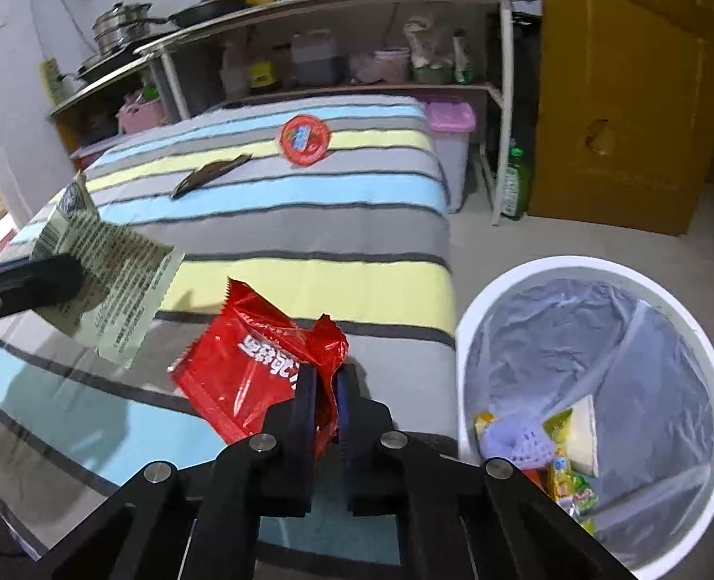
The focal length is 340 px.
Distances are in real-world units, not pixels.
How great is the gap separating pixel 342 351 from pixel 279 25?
4.306ft

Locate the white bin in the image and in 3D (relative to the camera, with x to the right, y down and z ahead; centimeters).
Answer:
(596,272), at (19.8, -1.4, 22.8)

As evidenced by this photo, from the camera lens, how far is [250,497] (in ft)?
0.19

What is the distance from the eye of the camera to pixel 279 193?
25.5 cm

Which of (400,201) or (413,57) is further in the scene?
(413,57)

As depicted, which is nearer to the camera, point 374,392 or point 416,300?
point 374,392

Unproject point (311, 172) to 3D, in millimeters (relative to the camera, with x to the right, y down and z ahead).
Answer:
(-37, -99, 273)

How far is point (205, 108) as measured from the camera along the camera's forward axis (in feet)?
3.37

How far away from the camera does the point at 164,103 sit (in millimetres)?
853

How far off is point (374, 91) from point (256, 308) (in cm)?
117.1

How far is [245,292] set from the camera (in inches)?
5.53

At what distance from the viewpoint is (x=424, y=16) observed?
2.486ft

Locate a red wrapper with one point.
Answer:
(247, 367)

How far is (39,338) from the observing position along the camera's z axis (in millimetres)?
167

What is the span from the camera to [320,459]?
115 millimetres

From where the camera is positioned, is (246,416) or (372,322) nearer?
(246,416)

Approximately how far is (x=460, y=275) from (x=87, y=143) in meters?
1.59

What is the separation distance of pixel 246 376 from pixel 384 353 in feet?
0.20

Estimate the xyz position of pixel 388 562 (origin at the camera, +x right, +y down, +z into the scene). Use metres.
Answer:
(0.013, 0.090, 0.086)
